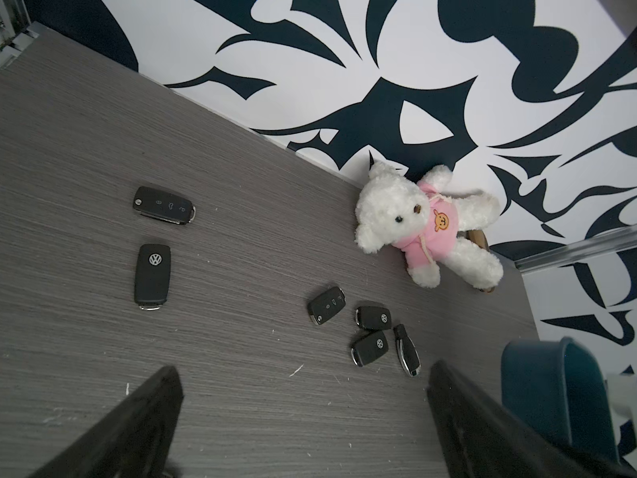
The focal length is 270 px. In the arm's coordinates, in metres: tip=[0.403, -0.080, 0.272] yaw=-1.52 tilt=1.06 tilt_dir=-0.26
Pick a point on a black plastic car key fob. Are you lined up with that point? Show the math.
Black plastic car key fob: pixel (371, 345)
Where the gripper would land if lowered vertically: (187, 388)
Error right in the picture ≈ 0.253 m
Error up in the picture ≈ 0.054 m
Picture right, in the arm's axes = (cos(yaw), sin(yaw)) = (cos(-1.52), sin(-1.52)) = (0.051, -0.999)
Picture up, in the arm's axes = (-sin(yaw), cos(yaw)) = (0.999, 0.051)
Move = error right × picture right + error up × picture up = 0.253 × (0.051, -0.999) + 0.054 × (0.999, 0.051) = (0.067, -0.250) m
New position = tip + move = (0.403, -0.080) + (0.067, -0.250) = (0.470, -0.330) m
Distance to move = √(0.067² + (-0.250)²) = 0.259 m
Lined up (within 0.02 m)? 0.259 ≥ 0.02, so no
